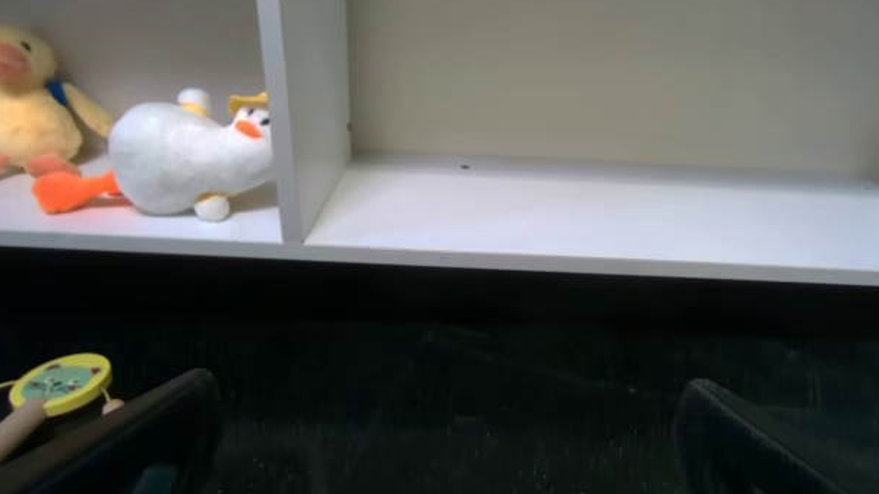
Question: What's the approach distance from the fingertips to the white plush duck at (186, 162)?
Answer: Roughly 21.1 centimeters ahead of the tips.

Question: In this image, how far are the gripper's fingertips from the yellow plush duck at (34, 138)?
Answer: My estimate: 42.2 centimeters.

Question: In the left-right direction, how far is the white plush duck at (186, 162) from the fingers?
Answer: 17.0 centimeters to the left, roughly.

